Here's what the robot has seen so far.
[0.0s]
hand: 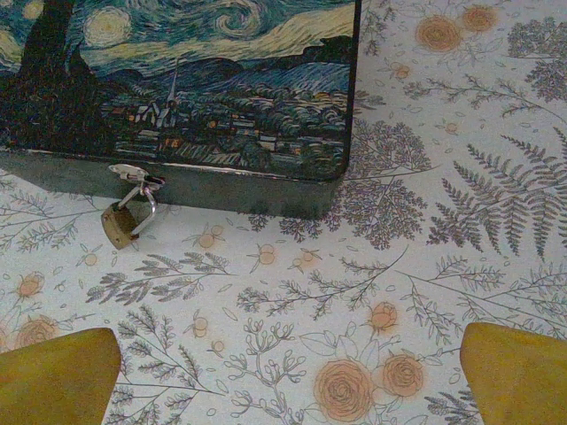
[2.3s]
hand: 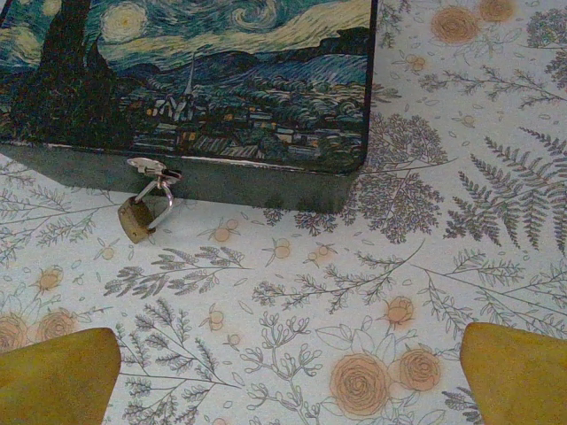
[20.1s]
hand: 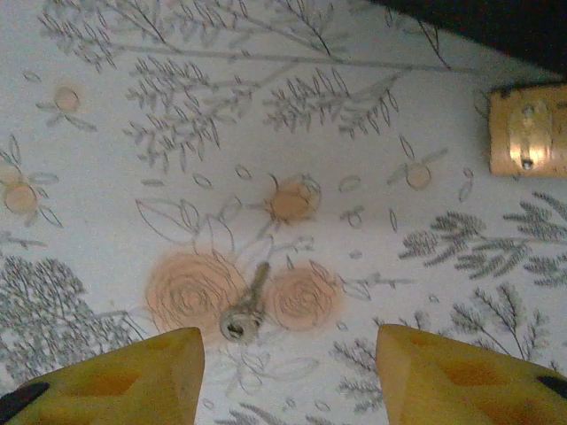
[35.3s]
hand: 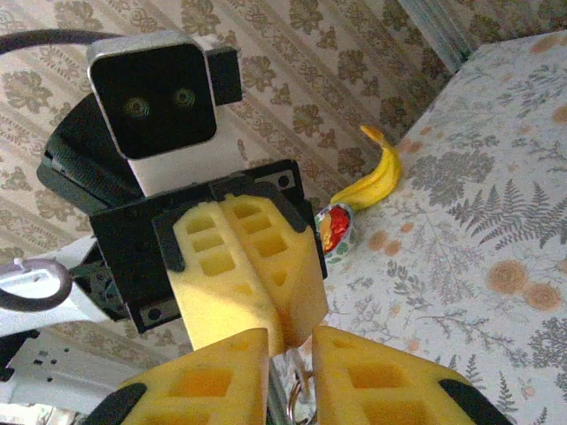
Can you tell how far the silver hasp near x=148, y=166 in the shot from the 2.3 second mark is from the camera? 7.8 inches
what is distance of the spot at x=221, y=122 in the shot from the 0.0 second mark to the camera 7.6 inches
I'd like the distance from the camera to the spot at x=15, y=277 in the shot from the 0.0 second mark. 10.2 inches
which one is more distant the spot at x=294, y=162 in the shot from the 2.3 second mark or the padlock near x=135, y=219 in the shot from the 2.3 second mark the padlock near x=135, y=219 in the shot from the 2.3 second mark
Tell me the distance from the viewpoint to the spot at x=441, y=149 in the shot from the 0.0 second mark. 10.9 inches
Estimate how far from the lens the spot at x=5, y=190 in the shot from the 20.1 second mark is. 5.2 inches
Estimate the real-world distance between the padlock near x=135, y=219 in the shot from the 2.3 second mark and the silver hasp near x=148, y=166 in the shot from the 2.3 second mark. 2.3 inches
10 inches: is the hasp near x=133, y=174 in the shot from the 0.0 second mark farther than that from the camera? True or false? false
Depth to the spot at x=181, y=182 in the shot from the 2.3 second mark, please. 9.1 inches
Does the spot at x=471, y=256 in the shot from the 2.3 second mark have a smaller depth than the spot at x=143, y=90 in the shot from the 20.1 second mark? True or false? false
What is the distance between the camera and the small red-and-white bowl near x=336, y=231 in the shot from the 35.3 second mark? 22.3 inches
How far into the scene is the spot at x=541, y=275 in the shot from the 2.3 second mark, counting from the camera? 9.5 inches
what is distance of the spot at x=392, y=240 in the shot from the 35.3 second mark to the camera 21.3 inches
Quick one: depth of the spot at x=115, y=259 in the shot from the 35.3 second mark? 5.9 inches
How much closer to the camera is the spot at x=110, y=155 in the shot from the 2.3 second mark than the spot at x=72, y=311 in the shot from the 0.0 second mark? 2.2 inches
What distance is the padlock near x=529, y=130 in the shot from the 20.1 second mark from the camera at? 4.2 inches
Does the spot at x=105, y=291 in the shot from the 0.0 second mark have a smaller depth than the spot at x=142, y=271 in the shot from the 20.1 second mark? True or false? false
